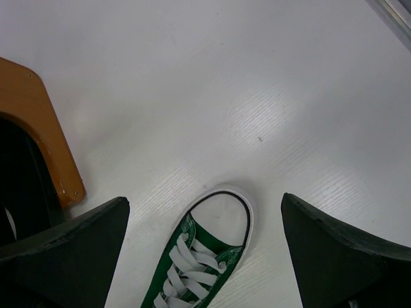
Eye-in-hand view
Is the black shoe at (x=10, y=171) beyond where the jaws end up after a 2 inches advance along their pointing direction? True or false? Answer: True
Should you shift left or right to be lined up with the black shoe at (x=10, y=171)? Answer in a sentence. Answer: Pretty sure it's left.
